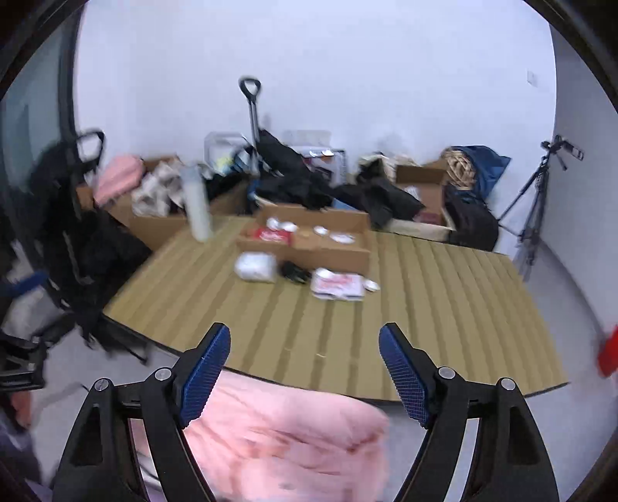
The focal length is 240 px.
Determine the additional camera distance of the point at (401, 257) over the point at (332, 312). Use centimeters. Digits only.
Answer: 15.4
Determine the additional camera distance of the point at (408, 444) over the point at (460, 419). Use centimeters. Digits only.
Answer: 53.6
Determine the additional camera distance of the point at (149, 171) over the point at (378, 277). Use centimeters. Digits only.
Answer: 71.5
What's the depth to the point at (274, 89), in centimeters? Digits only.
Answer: 96.2
